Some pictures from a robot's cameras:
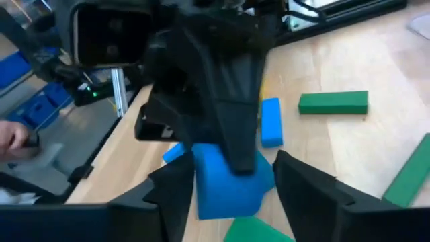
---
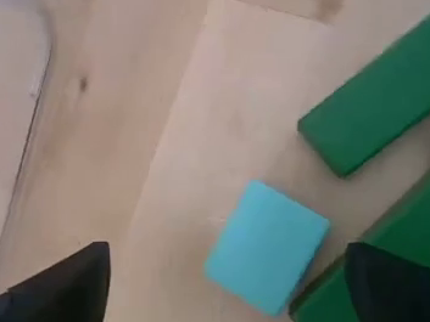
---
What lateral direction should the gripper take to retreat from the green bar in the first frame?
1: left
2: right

1

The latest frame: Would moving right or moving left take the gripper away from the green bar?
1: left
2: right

1

